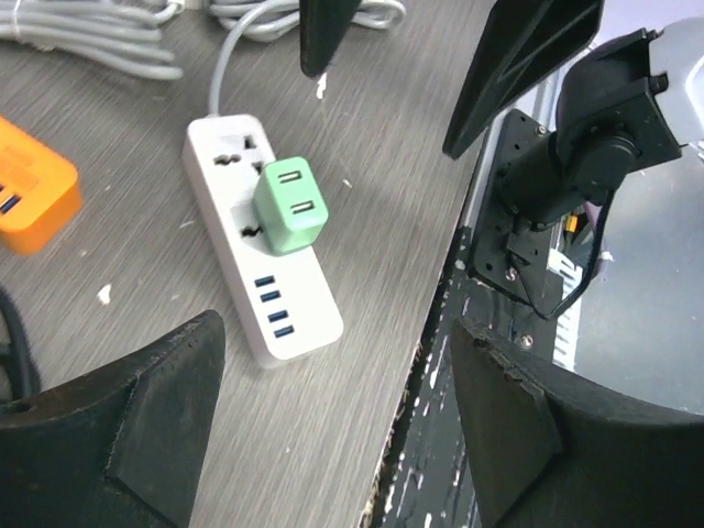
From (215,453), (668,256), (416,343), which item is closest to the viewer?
(215,453)

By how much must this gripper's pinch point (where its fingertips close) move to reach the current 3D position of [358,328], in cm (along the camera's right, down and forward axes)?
(0.9, 2.5, 17.2)

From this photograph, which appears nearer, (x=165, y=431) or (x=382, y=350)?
(x=165, y=431)

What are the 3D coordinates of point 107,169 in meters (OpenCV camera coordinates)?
(-0.151, -0.058, 0.289)

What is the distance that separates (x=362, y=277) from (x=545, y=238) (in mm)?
184

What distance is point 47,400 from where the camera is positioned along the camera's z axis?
0.078 metres

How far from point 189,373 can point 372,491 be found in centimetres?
21.0

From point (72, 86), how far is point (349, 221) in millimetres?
202

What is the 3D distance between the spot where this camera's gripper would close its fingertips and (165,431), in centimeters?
6.3

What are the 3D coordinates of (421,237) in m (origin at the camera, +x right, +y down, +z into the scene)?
(0.054, -0.021, 0.373)

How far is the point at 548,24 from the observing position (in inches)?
7.32

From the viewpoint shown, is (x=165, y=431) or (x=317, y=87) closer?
(x=165, y=431)

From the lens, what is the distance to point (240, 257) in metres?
0.272

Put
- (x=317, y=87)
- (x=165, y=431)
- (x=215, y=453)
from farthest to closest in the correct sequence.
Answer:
(x=317, y=87)
(x=215, y=453)
(x=165, y=431)

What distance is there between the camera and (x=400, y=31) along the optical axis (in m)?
0.457

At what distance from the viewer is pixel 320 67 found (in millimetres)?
251

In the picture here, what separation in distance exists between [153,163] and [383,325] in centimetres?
18.6

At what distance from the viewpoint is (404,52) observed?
0.447 meters

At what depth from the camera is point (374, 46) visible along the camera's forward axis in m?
0.433

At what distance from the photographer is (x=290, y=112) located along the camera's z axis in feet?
1.196

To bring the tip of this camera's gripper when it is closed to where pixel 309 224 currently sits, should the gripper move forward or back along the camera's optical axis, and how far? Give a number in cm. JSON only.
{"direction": "forward", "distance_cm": 9.6}

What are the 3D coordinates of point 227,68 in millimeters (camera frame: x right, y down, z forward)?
(-94, -146, 355)

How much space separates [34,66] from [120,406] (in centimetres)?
30.6

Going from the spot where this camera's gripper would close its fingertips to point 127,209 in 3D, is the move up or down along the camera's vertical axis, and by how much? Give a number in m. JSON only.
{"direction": "up", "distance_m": 0.052}

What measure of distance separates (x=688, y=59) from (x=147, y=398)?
0.336 meters

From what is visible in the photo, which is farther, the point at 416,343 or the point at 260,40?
the point at 260,40

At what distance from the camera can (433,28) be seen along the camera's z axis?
0.480 m
